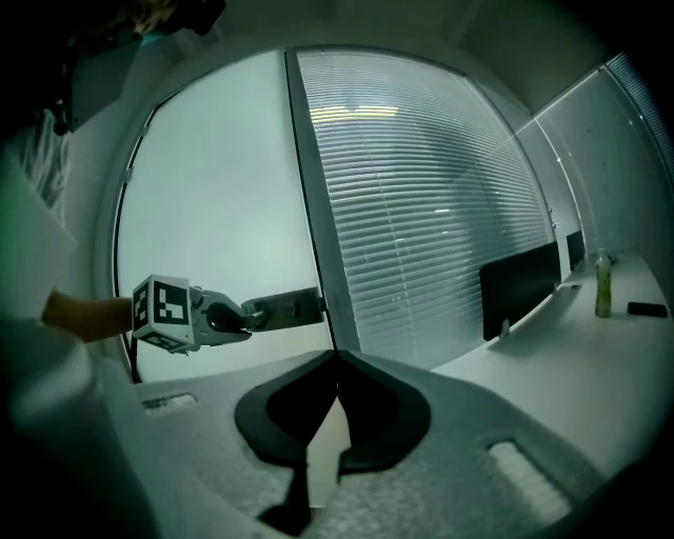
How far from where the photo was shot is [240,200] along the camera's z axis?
0.374m

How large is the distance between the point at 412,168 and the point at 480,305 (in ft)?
1.575

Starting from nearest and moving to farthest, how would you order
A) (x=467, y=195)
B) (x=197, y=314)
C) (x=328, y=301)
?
1. (x=197, y=314)
2. (x=328, y=301)
3. (x=467, y=195)

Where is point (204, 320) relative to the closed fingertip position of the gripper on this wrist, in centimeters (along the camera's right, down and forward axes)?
(-20.6, 2.8, 9.6)

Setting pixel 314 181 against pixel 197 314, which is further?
pixel 314 181

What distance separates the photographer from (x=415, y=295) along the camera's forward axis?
394 millimetres

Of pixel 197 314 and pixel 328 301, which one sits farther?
pixel 328 301

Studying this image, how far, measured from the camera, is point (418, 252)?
0.399 meters

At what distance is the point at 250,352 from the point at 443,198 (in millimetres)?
713

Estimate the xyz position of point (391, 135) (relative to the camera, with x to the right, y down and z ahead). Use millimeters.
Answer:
(170, -433, 407)

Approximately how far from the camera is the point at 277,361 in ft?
1.213

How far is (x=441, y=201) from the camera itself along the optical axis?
410 millimetres

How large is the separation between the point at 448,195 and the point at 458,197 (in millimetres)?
45

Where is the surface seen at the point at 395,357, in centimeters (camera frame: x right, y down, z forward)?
(15.1, 23.3, 37.8)

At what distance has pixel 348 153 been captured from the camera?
0.393 m

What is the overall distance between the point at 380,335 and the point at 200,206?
62.5 cm

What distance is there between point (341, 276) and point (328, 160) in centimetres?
31.8

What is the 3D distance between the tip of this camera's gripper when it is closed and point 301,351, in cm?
32.6

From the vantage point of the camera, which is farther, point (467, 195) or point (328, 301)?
point (467, 195)

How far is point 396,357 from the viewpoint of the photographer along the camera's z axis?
0.378 metres

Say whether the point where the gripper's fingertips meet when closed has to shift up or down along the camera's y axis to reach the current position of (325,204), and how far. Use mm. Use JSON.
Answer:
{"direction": "up", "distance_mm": 206}

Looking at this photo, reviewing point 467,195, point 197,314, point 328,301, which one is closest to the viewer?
point 197,314

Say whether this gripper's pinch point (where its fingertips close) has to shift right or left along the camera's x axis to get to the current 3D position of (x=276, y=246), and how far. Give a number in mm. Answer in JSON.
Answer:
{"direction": "left", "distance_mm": 148}

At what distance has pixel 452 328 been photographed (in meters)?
0.394

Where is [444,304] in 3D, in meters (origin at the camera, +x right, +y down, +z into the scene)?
(0.302, 0.099, 0.397)

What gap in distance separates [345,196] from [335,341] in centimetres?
36.1

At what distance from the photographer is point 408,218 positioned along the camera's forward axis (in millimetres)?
400
